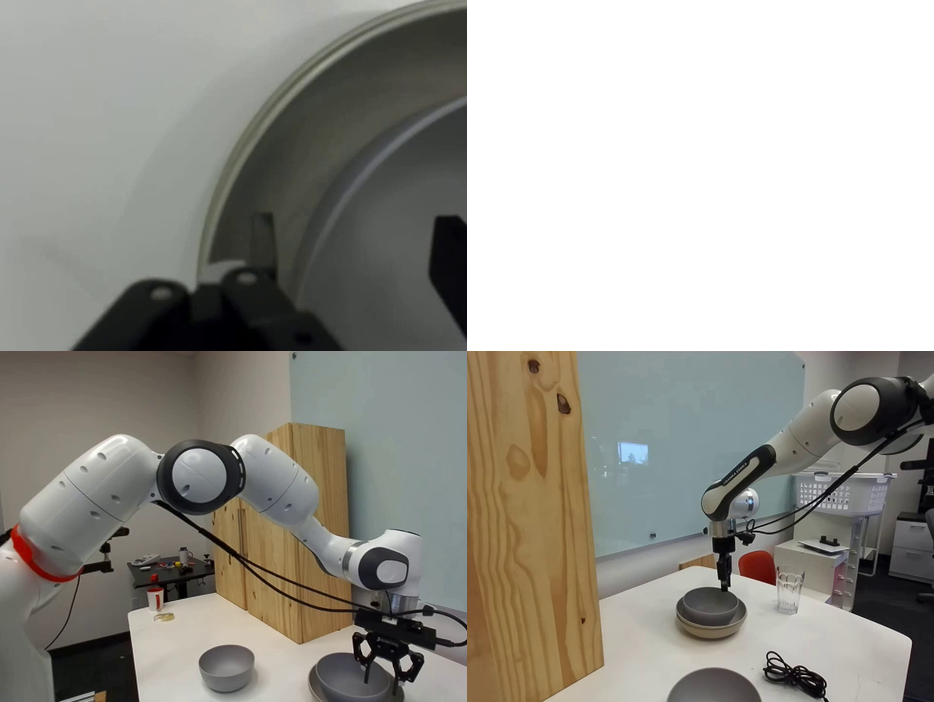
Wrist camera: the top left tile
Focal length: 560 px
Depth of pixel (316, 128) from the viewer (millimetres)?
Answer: Estimated at 214 millimetres.
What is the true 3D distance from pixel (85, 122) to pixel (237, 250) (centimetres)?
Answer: It comes to 8.7 centimetres.
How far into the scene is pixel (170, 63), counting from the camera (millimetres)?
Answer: Approximately 239 millimetres.
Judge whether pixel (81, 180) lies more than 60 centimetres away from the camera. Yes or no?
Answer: no
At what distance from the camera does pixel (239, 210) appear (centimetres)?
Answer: Around 20.6 centimetres.
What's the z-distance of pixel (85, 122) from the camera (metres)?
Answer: 0.240 metres, roughly.
